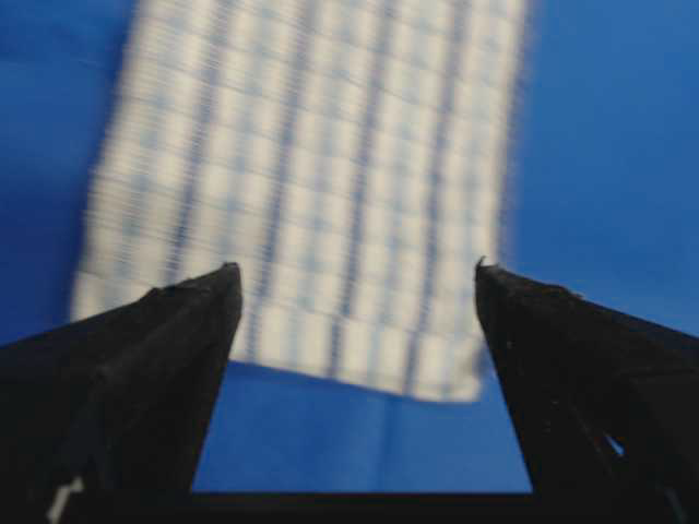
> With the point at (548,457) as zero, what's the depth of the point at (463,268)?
136 mm
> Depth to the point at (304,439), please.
236 mm
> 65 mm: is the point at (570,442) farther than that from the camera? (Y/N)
Y
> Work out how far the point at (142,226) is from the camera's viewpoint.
216 mm
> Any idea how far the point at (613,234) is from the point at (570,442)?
197 mm
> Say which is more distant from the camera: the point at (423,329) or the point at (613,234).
the point at (613,234)
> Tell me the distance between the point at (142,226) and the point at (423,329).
105 mm
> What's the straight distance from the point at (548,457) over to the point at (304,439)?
125 mm
